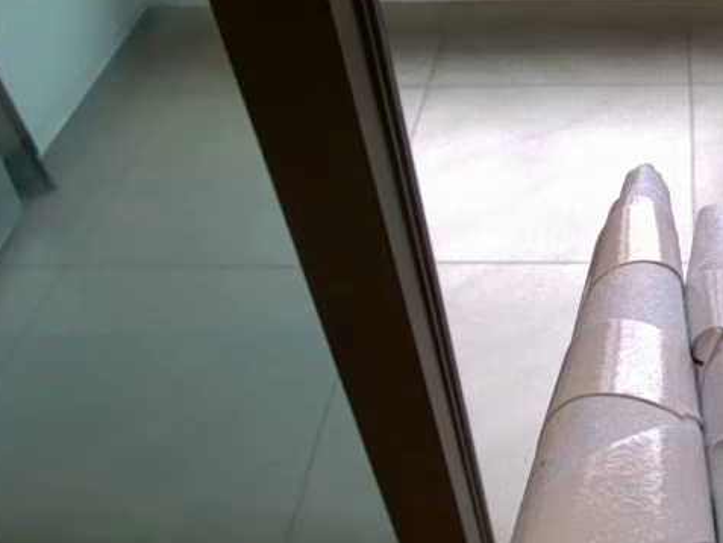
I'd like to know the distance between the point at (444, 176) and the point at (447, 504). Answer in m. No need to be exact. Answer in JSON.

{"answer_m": 1.08}

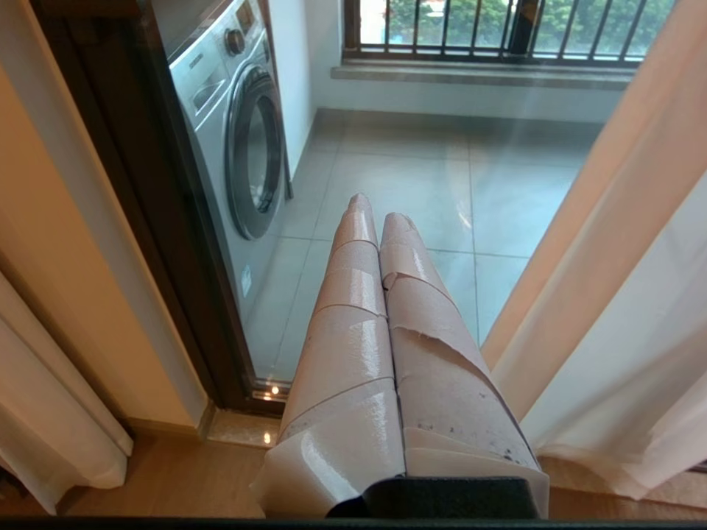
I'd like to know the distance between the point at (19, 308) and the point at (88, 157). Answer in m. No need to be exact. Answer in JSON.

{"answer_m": 0.29}

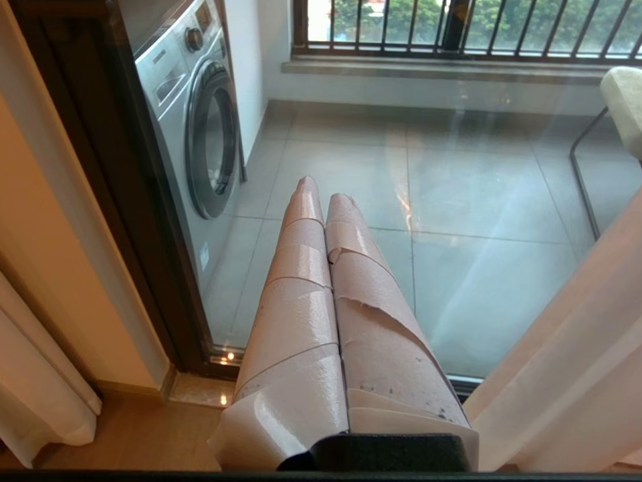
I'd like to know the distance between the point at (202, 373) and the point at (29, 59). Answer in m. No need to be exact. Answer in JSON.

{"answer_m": 0.97}

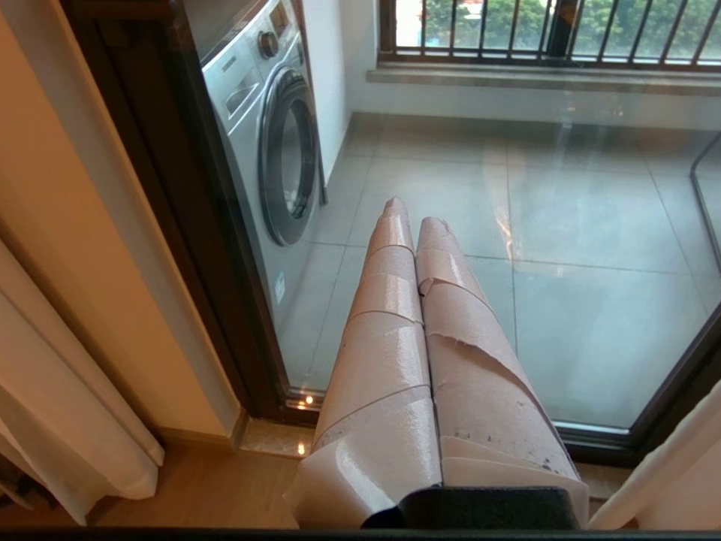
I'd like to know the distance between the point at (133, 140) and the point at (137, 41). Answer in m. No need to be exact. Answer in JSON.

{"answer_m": 0.13}

